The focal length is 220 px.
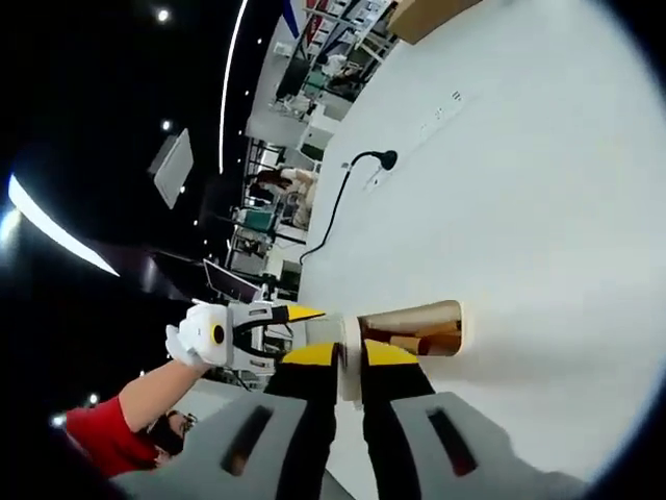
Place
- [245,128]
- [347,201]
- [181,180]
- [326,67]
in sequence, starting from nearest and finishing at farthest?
1. [347,201]
2. [181,180]
3. [326,67]
4. [245,128]

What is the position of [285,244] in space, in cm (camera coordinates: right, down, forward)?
(-59.1, 0.8, 217.1)

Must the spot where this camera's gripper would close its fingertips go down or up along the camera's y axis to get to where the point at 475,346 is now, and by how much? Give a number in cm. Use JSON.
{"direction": "down", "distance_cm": 3.3}

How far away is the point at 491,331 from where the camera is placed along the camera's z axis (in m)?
0.141

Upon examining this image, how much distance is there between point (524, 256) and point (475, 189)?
9.4 centimetres

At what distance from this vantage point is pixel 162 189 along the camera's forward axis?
220.2 cm

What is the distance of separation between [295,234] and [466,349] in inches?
86.28

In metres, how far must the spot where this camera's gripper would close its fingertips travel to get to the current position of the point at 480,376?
0.116

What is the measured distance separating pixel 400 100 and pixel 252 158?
239.31 inches

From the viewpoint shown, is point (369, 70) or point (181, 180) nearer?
point (181, 180)

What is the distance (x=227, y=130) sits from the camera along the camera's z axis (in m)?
4.427

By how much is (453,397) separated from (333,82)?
4641 mm

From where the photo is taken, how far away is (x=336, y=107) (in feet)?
12.145

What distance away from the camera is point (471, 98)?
212 mm

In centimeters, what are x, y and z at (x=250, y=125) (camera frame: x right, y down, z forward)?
(-258.9, -324.8, 504.6)

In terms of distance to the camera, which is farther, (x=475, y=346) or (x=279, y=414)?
(x=475, y=346)

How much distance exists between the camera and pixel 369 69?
3826 millimetres

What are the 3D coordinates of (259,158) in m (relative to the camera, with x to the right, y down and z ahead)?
(-2.347, -2.347, 5.479)

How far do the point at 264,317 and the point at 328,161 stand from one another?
769mm

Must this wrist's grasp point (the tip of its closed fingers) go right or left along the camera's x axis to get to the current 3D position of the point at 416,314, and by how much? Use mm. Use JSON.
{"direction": "right", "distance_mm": 61}

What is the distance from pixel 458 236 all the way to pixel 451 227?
17 mm

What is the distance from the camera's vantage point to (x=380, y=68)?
2.054 feet

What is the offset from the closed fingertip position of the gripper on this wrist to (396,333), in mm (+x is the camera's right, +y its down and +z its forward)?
(46, 44, 95)

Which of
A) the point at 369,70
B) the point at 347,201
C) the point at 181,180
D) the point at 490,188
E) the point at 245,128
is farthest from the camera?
the point at 245,128

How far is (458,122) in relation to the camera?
0.766ft

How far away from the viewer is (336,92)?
3595 mm

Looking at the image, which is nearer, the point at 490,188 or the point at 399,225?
the point at 490,188
